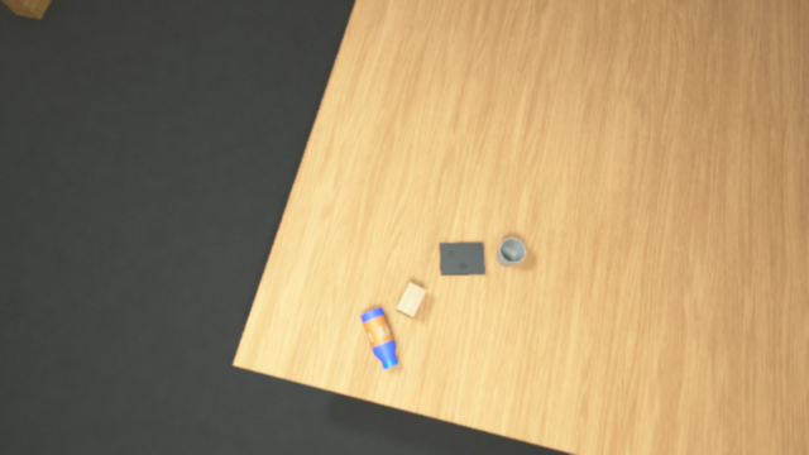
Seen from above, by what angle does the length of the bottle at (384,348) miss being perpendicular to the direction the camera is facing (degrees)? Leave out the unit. 69
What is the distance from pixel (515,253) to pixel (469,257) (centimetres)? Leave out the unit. 9.8
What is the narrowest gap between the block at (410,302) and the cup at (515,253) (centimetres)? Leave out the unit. 16.3
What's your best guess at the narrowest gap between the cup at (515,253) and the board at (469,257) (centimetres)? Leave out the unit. 2.6
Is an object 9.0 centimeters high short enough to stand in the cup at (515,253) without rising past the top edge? No.
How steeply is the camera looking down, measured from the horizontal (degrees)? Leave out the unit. 73
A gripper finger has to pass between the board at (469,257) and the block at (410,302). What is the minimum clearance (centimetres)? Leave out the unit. 5.1
